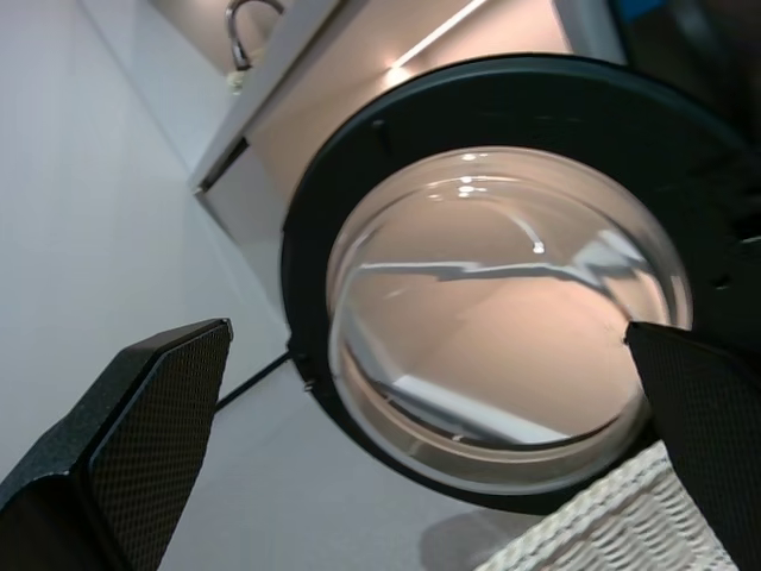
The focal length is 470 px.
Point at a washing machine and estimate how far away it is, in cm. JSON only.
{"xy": [519, 207], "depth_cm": 30.9}
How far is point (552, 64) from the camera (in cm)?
29.2
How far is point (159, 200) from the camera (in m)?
1.517
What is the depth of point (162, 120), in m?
1.492
